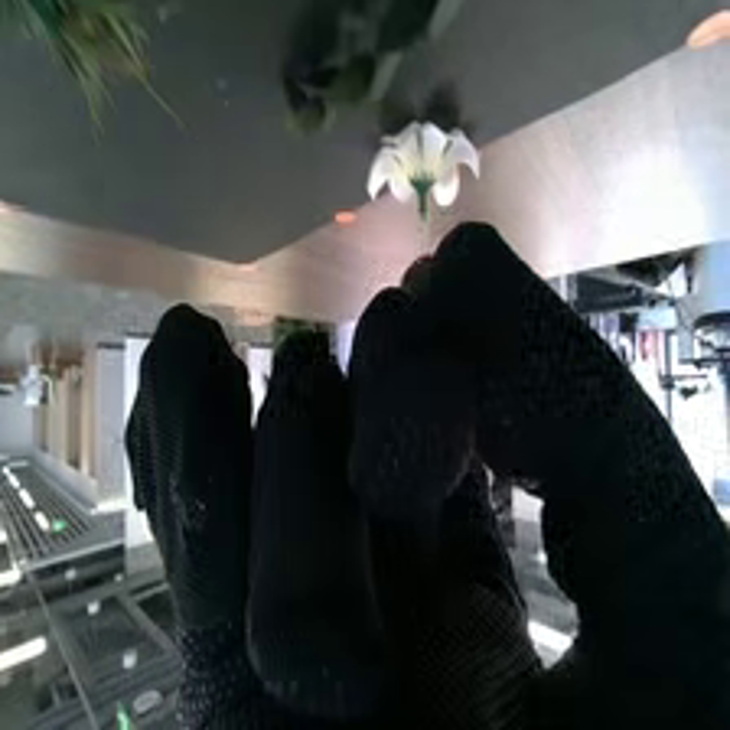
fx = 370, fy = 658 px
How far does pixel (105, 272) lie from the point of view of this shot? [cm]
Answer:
30.1
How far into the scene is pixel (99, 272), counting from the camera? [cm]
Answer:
30.0
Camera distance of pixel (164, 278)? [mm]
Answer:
327
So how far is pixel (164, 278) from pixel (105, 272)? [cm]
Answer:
4.3
